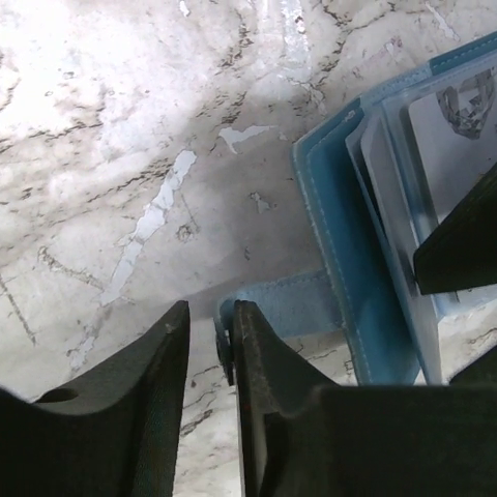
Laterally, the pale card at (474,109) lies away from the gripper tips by 0.096m right.
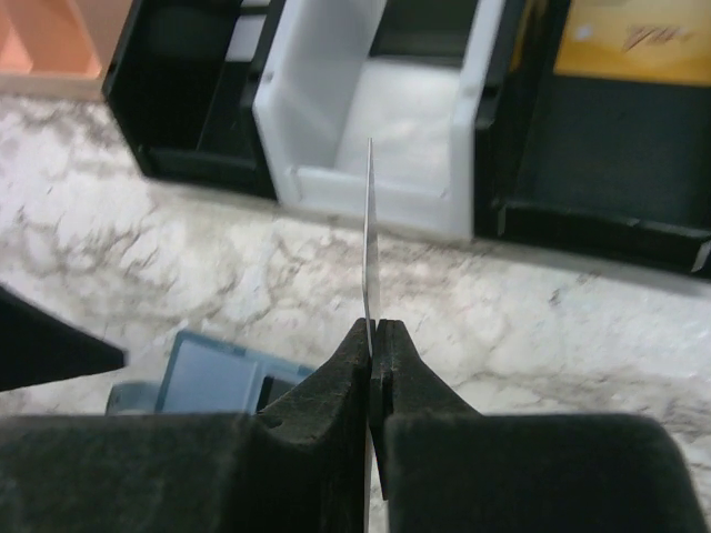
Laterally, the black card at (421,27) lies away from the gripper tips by 0.023m right.
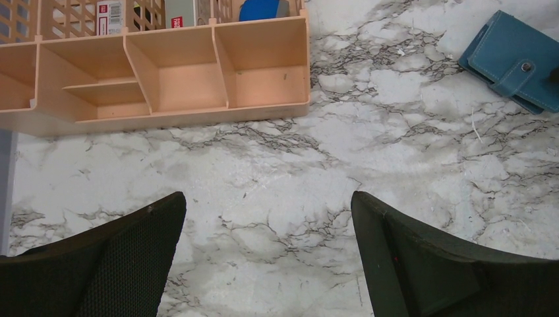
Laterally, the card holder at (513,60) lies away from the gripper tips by 0.253m right.
